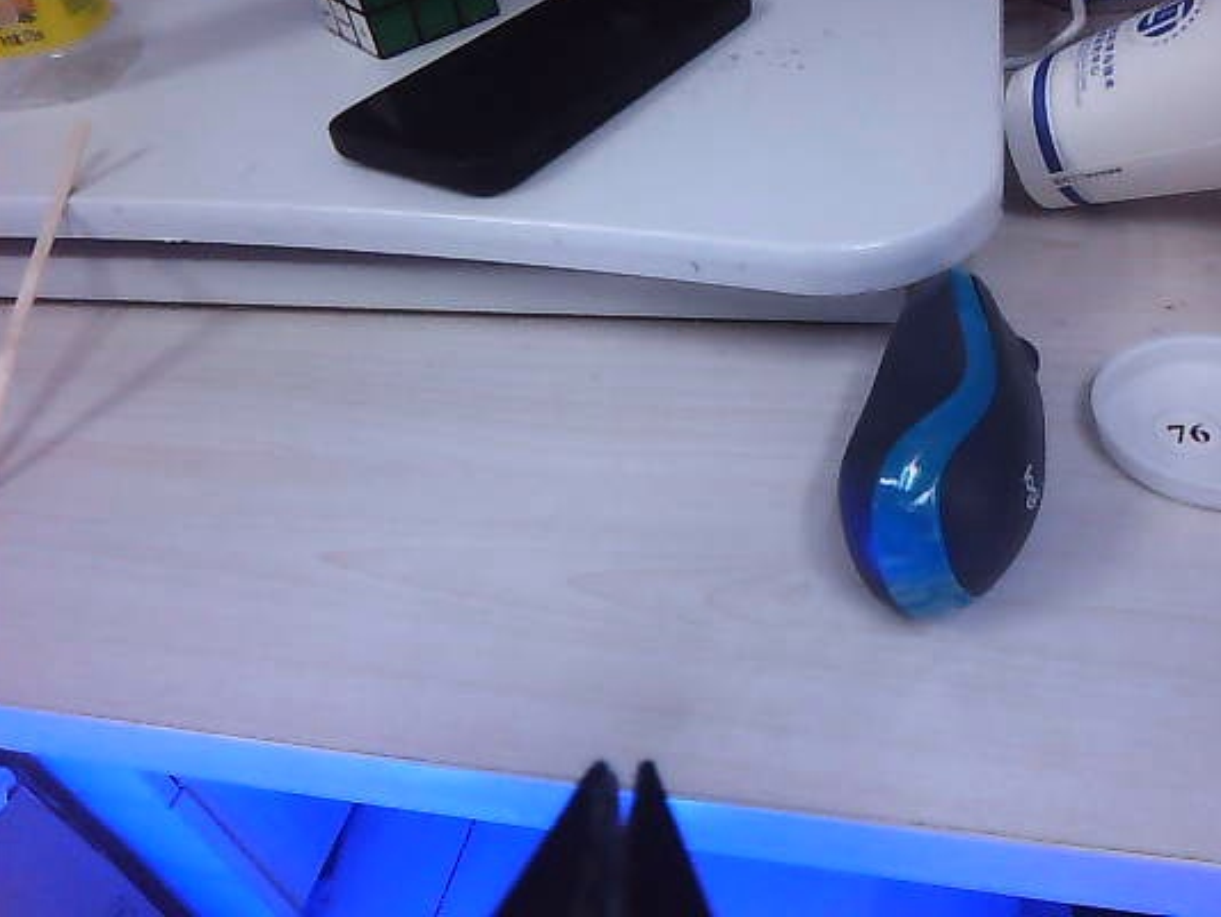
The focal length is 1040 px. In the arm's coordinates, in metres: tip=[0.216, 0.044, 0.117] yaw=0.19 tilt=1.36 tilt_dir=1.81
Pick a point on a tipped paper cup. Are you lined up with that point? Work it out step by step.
Tipped paper cup: at (1183, 81)
Where the gripper would land if lowered vertically: below the image
Offset right in the image ≈ 0.136 m
Offset up in the image ≈ 0.232 m
Image right, in the arm's axes = (cos(yaw), sin(yaw)) = (cos(0.19), sin(0.19)) = (0.982, 0.189)
Image up, in the arm's axes = (-sin(yaw), cos(yaw)) = (-0.189, 0.982)
Move = offset right × image right + offset up × image up = 0.136 × (0.982, 0.189) + 0.232 × (-0.189, 0.982) = (0.090, 0.254) m
New position = tip + move = (0.216, 0.044) + (0.090, 0.254) = (0.306, 0.298) m
Distance to move = √(0.090² + 0.254²) = 0.269 m
Lined up (within 0.02 m)? 0.269 ≥ 0.02, so no
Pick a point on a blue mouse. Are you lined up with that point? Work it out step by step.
Blue mouse: at (943, 447)
Where the gripper would land if lowered vertically: below the image
Offset right in the image ≈ 0.048 m
Offset up in the image ≈ 0.108 m
Image right, in the arm's axes = (cos(yaw), sin(yaw)) = (cos(0.19), sin(0.19)) = (0.982, 0.189)
Image up, in the arm's axes = (-sin(yaw), cos(yaw)) = (-0.189, 0.982)
Move = offset right × image right + offset up × image up = 0.048 × (0.982, 0.189) + 0.108 × (-0.189, 0.982) = (0.027, 0.115) m
New position = tip + move = (0.216, 0.044) + (0.027, 0.115) = (0.243, 0.159) m
Distance to move = √(0.027² + 0.115²) = 0.118 m
Lined up (within 0.02 m)? 0.118 ≥ 0.02, so no
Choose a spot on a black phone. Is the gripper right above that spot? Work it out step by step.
Black phone: at (545, 76)
Where the gripper would land if lowered vertically: below the image
Offset right in the image ≈ -0.062 m
Offset up in the image ≈ 0.288 m
Image right, in the arm's axes = (cos(yaw), sin(yaw)) = (cos(0.19), sin(0.19)) = (0.982, 0.189)
Image up, in the arm's axes = (-sin(yaw), cos(yaw)) = (-0.189, 0.982)
Move = offset right × image right + offset up × image up = -0.062 × (0.982, 0.189) + 0.288 × (-0.189, 0.982) = (-0.115, 0.271) m
New position = tip + move = (0.216, 0.044) + (-0.115, 0.271) = (0.101, 0.315) m
Distance to move = √((-0.115)² + 0.271²) = 0.294 m
Lined up (within 0.02 m)? 0.294 ≥ 0.02, so no
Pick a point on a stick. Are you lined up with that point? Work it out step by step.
Stick: at (26, 298)
Where the gripper would land if lowered vertically: below the image
Offset right in the image ≈ -0.251 m
Offset up in the image ≈ 0.242 m
Image right, in the arm's axes = (cos(yaw), sin(yaw)) = (cos(0.19), sin(0.19)) = (0.982, 0.189)
Image up, in the arm's axes = (-sin(yaw), cos(yaw)) = (-0.189, 0.982)
Move = offset right × image right + offset up × image up = -0.251 × (0.982, 0.189) + 0.242 × (-0.189, 0.982) = (-0.292, 0.190) m
New position = tip + move = (0.216, 0.044) + (-0.292, 0.190) = (-0.076, 0.234) m
Distance to move = √((-0.292)² + 0.190²) = 0.348 m
Lined up (within 0.02 m)? 0.348 ≥ 0.02, so no
